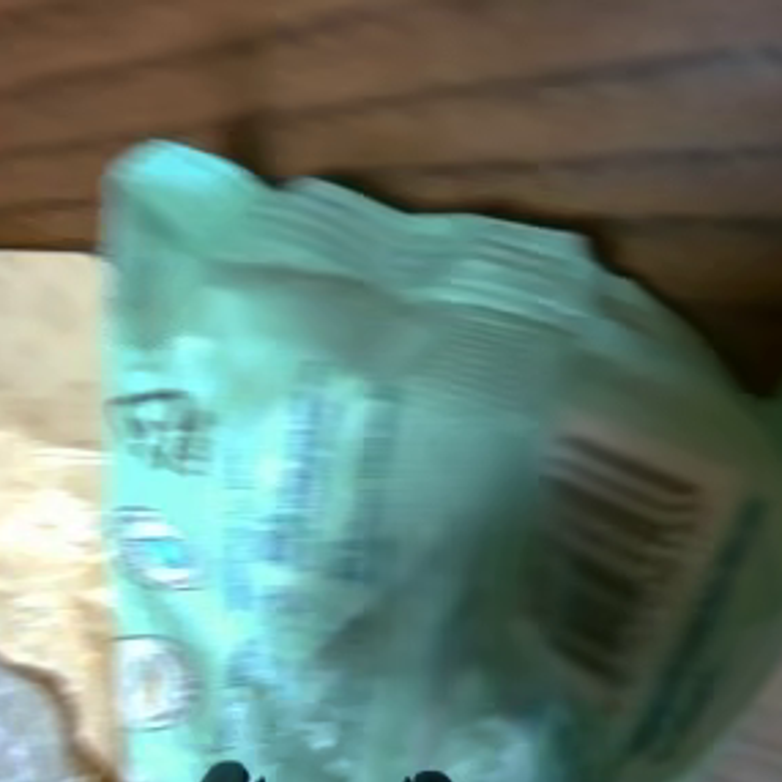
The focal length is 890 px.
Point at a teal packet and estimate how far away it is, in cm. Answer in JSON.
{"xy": [482, 537], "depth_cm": 9.3}
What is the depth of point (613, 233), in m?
0.086
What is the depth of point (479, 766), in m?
0.103
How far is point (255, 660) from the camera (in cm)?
10.7
